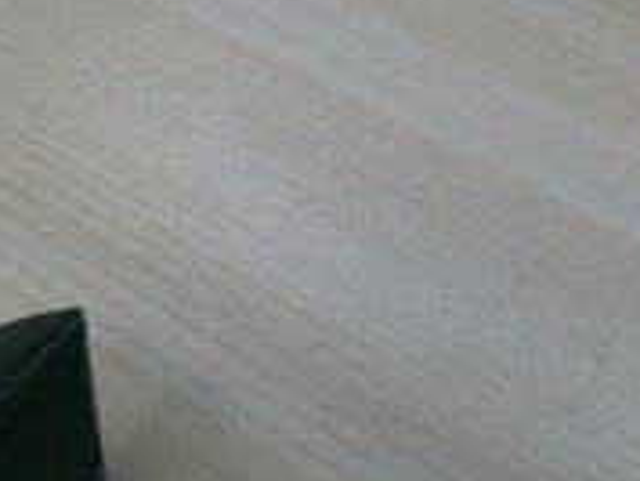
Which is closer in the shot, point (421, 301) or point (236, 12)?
point (421, 301)

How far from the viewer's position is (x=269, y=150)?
0.122 metres

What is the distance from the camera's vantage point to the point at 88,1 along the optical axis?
14.1 centimetres

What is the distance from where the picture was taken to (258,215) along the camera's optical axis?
0.116 metres

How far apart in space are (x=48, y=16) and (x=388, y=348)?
0.274 feet

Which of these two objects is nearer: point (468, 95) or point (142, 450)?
point (142, 450)

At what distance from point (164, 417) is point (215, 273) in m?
0.021

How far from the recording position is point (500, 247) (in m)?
0.110

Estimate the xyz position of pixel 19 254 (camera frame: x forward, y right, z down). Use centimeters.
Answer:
(11.7, -4.2, 0.2)

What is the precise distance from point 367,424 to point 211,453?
2.0 cm

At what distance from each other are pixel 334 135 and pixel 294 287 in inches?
1.04

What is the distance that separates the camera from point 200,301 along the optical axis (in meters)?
0.110

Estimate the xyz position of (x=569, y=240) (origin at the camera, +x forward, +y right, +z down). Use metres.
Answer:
(0.109, 0.036, 0.000)

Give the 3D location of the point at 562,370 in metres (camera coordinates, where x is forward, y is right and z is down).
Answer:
(0.100, 0.032, 0.017)

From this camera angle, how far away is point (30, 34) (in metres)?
0.138

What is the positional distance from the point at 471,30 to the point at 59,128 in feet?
0.221

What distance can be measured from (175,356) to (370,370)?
2.6 cm

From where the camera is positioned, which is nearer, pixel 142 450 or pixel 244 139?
pixel 142 450

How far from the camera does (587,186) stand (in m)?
0.113

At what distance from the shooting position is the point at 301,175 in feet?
0.391

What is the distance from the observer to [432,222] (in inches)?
4.44
